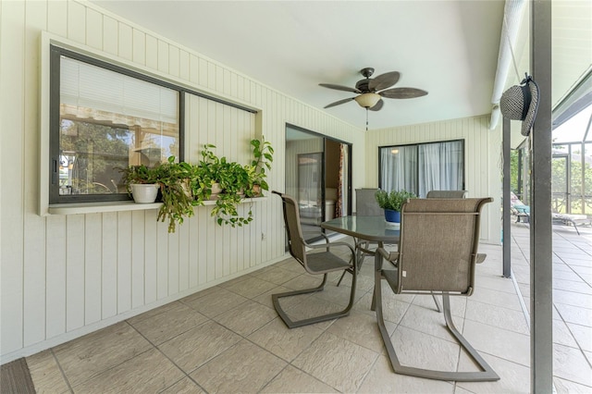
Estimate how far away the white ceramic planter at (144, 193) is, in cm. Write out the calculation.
Edge pixels: (130, 187), (159, 187)
True span ≈ 24.8 cm
Span in pixels = 159 − 130 = 29 px
Focal length ≈ 240 px
Distance = focal length × true span / span in pixels = 240 × 24.8 / 29 = 205.2 cm
